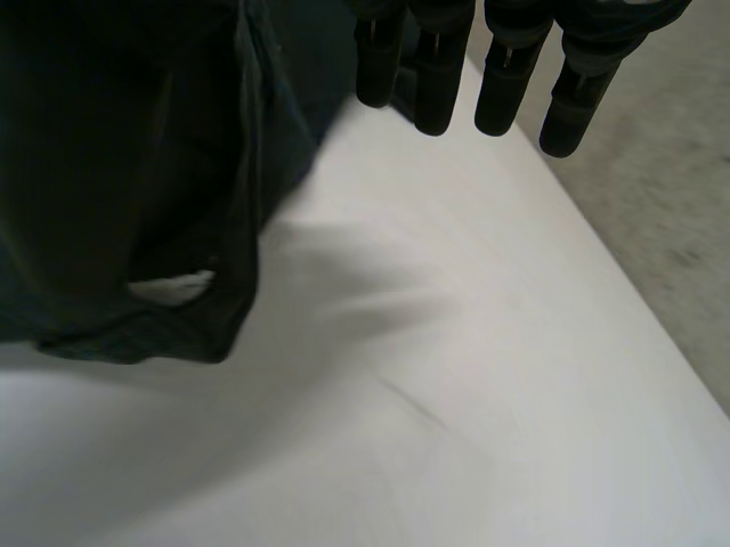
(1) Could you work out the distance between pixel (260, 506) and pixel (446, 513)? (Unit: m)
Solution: ~0.092 m
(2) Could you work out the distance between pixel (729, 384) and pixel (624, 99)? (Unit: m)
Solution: ~0.383 m
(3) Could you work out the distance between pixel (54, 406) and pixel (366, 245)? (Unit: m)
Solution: ~0.181 m
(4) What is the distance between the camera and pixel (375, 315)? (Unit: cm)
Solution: Approximately 25.1 cm.
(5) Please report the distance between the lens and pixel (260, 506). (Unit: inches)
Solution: Roughly 6.3 in from the viewpoint.
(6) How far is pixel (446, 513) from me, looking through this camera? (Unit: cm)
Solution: It's 20.4 cm away.
